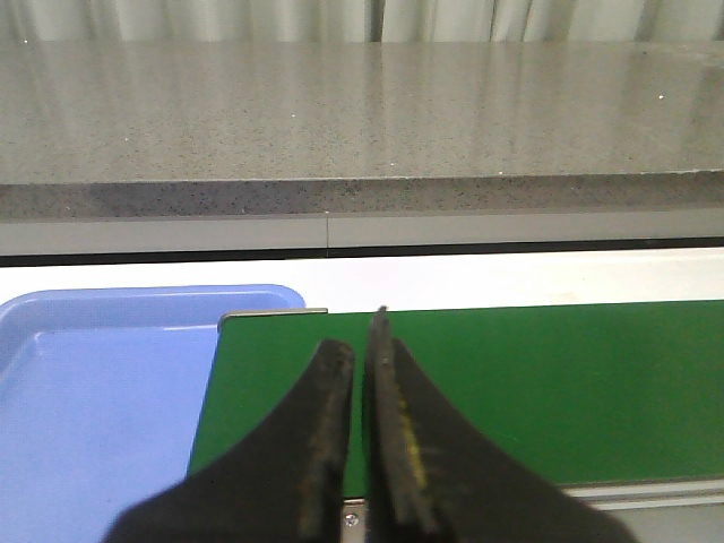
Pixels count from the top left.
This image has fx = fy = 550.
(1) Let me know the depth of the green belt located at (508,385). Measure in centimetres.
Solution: Its depth is about 35.2 cm.
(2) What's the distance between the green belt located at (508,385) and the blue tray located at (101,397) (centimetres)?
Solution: Somewhere around 30.6 cm.
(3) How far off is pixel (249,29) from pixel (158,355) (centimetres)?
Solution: Straight line: 79.8 cm.
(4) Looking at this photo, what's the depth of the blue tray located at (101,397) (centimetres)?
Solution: Roughly 43.2 cm.
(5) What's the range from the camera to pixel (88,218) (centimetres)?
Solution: I'd estimate 56.8 cm.
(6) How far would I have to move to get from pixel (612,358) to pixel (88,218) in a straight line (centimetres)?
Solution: Approximately 49.7 cm.
